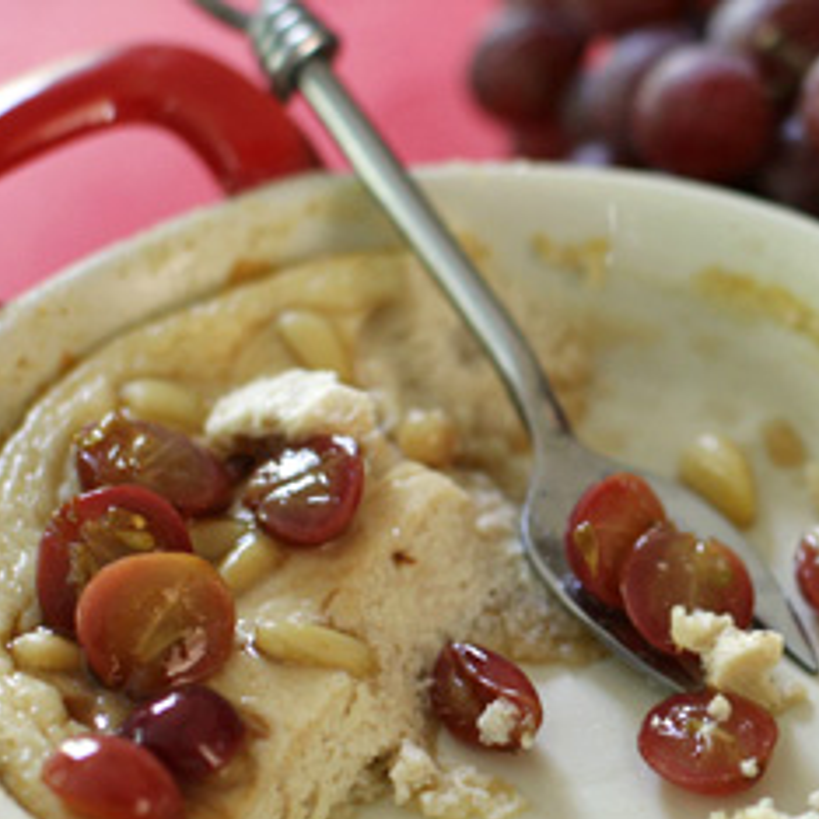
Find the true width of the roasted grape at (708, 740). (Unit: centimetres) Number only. 2
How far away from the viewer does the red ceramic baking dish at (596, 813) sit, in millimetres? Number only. 319
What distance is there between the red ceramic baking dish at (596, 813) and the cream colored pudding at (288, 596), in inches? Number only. 2
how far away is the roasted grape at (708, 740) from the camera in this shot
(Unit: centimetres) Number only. 32
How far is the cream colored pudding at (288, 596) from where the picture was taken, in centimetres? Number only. 32
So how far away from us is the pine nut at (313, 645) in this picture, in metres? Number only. 0.32
